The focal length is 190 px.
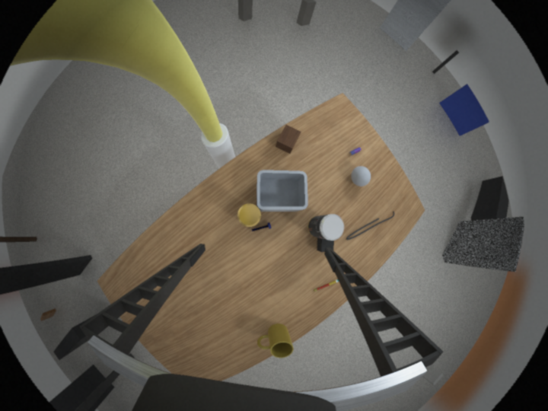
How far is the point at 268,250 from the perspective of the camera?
0.541m

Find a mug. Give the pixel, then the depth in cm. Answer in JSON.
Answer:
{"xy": [277, 336], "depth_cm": 44.2}

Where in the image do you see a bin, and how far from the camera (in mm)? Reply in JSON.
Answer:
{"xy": [281, 190], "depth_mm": 559}

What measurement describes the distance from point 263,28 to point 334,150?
6.207ft

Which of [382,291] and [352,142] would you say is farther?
[382,291]

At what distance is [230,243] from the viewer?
53.2 centimetres

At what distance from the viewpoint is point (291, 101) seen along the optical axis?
4.151 feet

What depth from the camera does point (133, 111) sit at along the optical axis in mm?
1135

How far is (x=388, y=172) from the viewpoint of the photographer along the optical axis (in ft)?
2.004

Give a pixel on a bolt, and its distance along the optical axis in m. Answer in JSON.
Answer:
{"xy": [263, 227], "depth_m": 0.534}

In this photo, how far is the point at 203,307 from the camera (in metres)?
0.502

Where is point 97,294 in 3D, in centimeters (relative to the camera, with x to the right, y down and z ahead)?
(-153.8, 77.7, 95.1)

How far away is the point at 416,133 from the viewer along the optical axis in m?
1.387

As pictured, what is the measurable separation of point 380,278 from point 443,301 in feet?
3.895

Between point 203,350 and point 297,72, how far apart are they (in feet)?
6.228

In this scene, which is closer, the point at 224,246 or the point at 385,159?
the point at 224,246

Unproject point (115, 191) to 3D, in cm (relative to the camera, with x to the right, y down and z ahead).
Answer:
(-122.6, -10.9, 106.6)

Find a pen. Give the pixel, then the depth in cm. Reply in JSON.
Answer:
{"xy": [326, 285], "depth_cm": 53.9}

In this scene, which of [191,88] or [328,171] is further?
[328,171]

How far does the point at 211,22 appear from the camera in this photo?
130.8 centimetres

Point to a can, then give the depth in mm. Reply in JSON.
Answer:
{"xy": [249, 215], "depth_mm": 413}

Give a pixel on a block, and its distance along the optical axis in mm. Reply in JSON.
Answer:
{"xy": [324, 244], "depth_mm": 518}

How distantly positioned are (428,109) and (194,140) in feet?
8.272
